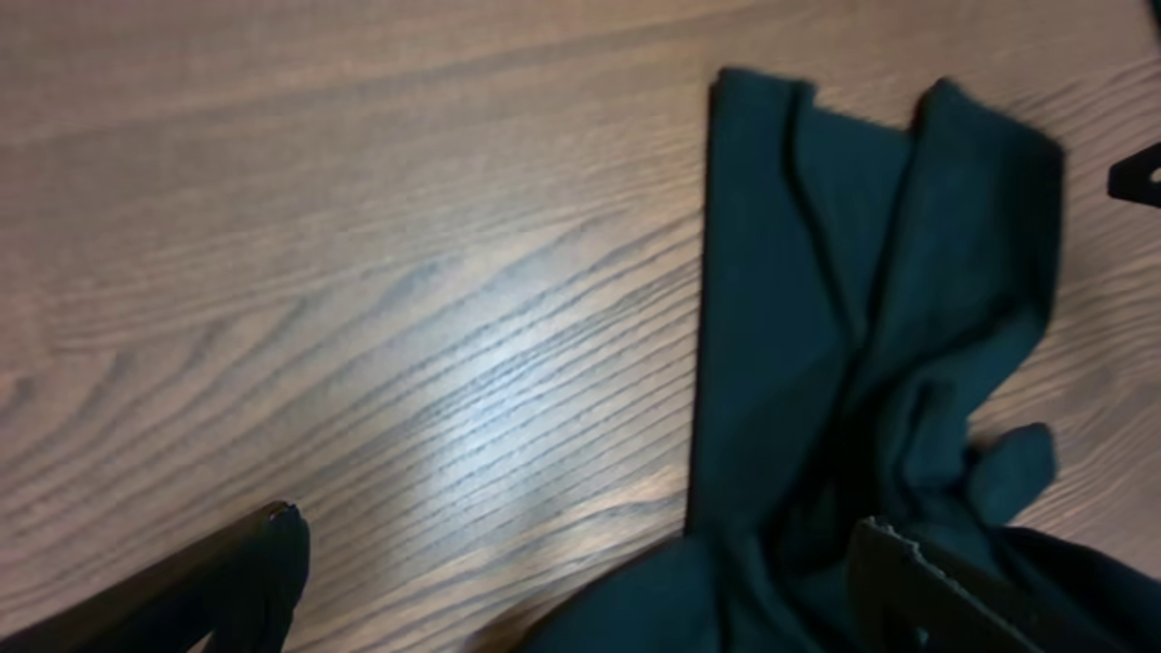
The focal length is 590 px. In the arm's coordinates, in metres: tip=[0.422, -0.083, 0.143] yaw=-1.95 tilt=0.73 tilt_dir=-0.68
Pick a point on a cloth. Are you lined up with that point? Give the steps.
Cloth: at (853, 289)
Spot straight below the gripper: (481, 495)
Gap right in the picture ≈ 0.189 m
Gap up in the picture ≈ 0.104 m
Picture right, in the arm's axes = (cos(yaw), sin(yaw)) = (cos(-1.95), sin(-1.95)) = (-0.370, -0.929)
Picture up, in the arm's axes = (-sin(yaw), cos(yaw)) = (0.929, -0.370)
Move = gap right * picture right + gap up * picture up = 0.189 * (-0.370, -0.929) + 0.104 * (0.929, -0.370) = (0.027, -0.214) m
New position = tip + move = (0.422, -0.083) + (0.027, -0.214) = (0.449, -0.297) m
Length of the move = sqrt(0.027^2 + (-0.214)^2) = 0.216 m
Lined up (within 0.02 m)? 0.216 >= 0.02, so no
